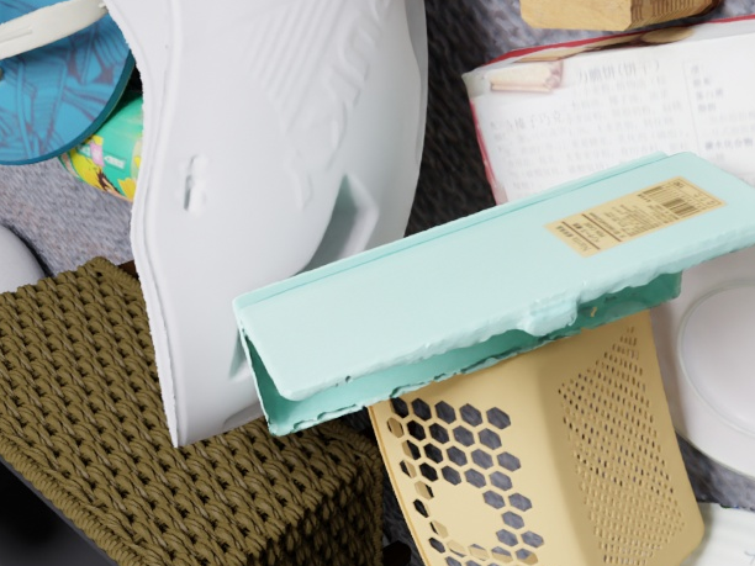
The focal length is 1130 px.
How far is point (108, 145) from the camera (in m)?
0.69
